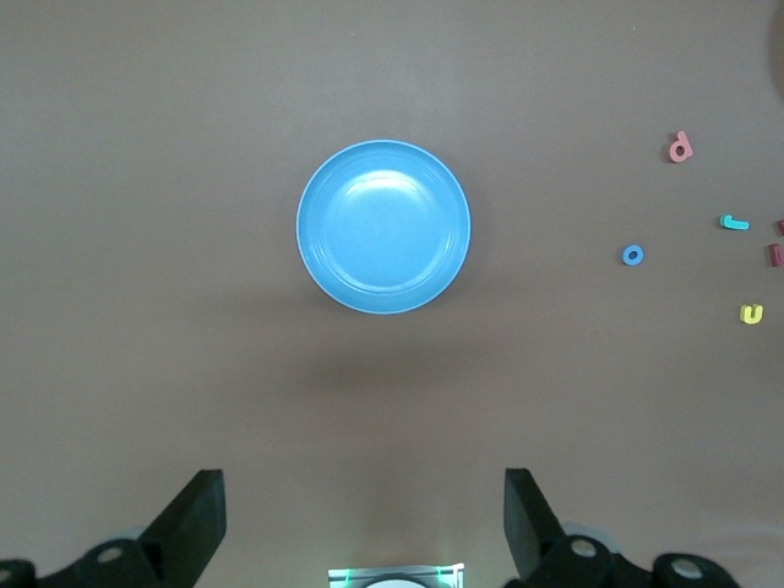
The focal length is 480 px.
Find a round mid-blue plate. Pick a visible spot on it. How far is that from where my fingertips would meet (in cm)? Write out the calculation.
Where the fingertips would meet: at (366, 478), depth ≈ 16.4 cm
Round mid-blue plate: at (382, 214), depth ≈ 55.2 cm
Ahead = object depth − fingertip depth = 55.2 − 16.4 = 38.8 cm
Right of the fingertips ≈ -0.5 cm
Down from the fingertips ≈ -16.0 cm
Straight-line distance = √(ahead² + right² + down²) = √(38.8² + (-0.5)² + (-16.0)²) = 42.0 cm
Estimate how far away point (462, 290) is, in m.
0.583
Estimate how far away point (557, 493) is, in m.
0.651
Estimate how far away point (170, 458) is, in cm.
61.5
